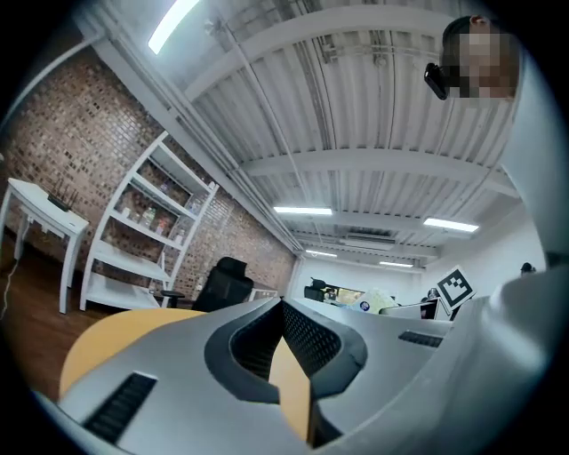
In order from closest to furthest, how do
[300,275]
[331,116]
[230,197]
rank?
[331,116] → [230,197] → [300,275]

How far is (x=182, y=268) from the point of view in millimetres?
1926

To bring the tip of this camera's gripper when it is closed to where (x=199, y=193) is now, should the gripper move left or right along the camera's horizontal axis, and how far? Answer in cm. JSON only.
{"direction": "left", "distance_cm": 128.9}

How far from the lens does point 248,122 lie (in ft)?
5.566

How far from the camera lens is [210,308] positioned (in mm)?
1044

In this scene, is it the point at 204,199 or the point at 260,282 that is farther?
the point at 260,282

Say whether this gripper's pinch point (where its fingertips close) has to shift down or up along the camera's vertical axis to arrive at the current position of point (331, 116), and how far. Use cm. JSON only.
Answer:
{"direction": "up", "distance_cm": 143.7}

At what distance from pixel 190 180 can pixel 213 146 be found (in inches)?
29.05

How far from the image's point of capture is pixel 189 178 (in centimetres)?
146.4

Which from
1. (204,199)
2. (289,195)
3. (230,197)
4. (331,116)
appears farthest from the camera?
(289,195)

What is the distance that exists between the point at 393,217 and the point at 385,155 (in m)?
1.769

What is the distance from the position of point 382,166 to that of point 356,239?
2489 millimetres

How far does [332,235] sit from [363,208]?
76.25 inches

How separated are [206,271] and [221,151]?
222.4 centimetres

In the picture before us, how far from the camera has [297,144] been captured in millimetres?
1878

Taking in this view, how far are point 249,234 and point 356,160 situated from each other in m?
2.817

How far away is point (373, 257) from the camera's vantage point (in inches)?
180.67

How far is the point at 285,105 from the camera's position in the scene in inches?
53.41

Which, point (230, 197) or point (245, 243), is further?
point (245, 243)

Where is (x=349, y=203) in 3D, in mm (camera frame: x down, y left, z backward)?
(-538, -1481, -2742)

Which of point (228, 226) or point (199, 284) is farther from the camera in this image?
point (228, 226)

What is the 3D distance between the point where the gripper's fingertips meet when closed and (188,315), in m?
0.779

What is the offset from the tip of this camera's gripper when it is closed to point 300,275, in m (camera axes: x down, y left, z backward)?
(2.073, -0.765, -5.543)

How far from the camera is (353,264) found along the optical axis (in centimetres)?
492.5

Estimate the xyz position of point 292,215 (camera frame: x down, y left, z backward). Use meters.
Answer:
(-0.340, -0.298, -3.767)

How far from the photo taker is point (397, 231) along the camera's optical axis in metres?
3.012

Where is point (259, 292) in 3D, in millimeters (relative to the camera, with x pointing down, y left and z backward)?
(2085, 738, -3995)
